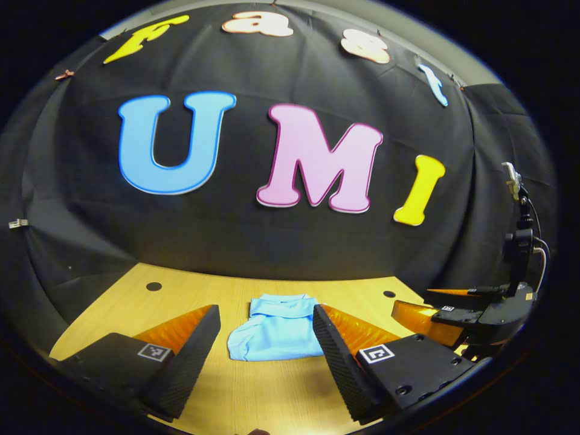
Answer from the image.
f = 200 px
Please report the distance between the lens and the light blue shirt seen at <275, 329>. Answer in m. 0.392
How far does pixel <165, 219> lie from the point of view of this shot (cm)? 47.4
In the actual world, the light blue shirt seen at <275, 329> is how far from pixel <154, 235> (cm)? 46.8
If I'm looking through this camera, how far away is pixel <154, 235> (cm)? 48.9
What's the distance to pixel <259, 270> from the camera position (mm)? 611
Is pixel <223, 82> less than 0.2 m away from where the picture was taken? No
